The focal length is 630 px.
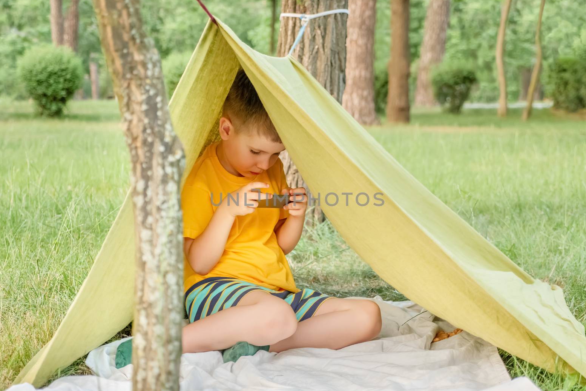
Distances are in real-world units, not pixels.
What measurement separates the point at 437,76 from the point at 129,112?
46.1 feet

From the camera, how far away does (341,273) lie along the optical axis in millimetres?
3269

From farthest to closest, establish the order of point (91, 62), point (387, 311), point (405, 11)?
point (91, 62) > point (405, 11) > point (387, 311)

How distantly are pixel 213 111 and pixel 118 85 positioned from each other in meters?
1.06

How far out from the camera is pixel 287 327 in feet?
6.91

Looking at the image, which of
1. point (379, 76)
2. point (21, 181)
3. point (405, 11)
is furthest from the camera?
point (379, 76)

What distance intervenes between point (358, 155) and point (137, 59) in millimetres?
1028

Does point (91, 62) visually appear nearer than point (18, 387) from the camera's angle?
No

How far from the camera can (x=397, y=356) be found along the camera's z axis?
2.18 metres

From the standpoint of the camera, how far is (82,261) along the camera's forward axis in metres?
2.90

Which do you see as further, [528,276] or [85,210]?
[85,210]

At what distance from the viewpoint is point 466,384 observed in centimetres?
193

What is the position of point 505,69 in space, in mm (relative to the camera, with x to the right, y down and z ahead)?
(8964, -5311, 26303)

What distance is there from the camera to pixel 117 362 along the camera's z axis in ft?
6.76

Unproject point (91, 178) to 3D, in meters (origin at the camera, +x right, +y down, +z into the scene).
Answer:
(-1.54, -0.13, 4.77)

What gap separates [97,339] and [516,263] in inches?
83.6

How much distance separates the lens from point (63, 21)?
1816 cm

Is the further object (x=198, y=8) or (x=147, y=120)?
(x=198, y=8)

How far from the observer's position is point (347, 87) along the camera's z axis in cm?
1040

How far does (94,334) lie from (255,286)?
57cm

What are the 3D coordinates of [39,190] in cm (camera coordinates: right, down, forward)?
(-162, -3, 400)

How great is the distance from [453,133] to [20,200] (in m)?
7.42

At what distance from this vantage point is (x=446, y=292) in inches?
79.2
